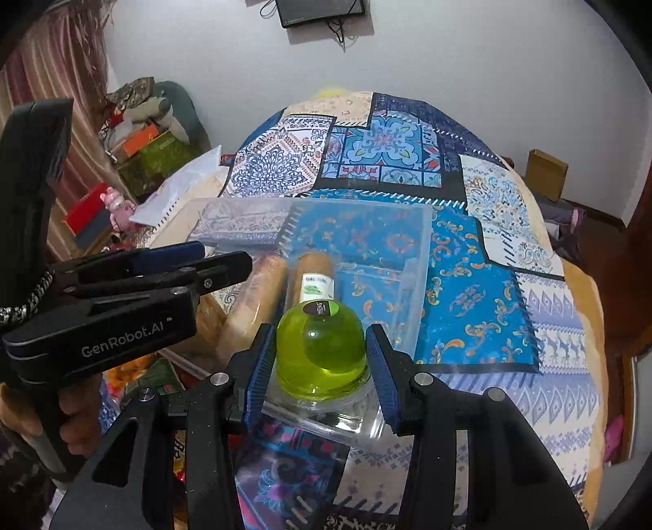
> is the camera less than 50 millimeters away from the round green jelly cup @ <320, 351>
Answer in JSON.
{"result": false}
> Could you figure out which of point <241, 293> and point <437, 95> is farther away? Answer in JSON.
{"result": "point <437, 95>"}
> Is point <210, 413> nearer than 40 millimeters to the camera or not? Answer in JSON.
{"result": false}
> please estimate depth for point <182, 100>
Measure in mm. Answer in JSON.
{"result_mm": 1147}
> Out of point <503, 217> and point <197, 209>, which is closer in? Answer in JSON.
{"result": "point <503, 217>"}
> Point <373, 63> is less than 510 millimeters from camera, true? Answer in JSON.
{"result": false}
